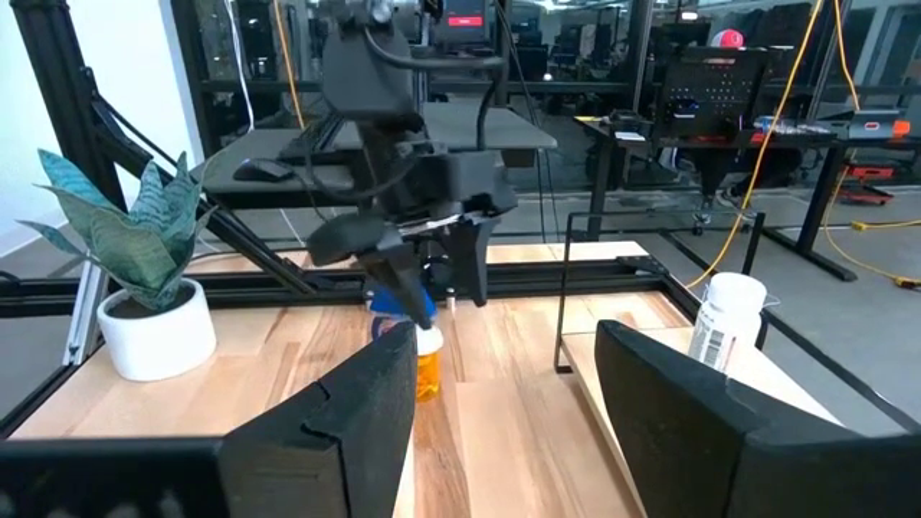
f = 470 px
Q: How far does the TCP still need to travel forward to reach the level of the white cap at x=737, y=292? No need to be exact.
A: approximately 11 inches
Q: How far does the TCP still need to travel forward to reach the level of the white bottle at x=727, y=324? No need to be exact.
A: approximately 10 inches
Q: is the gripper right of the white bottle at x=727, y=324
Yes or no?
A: no
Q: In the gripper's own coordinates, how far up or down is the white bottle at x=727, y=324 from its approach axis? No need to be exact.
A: 5 inches down
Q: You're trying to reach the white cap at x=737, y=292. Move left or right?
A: right
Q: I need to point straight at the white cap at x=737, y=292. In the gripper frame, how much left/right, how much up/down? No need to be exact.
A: 9 inches right / 4 inches down
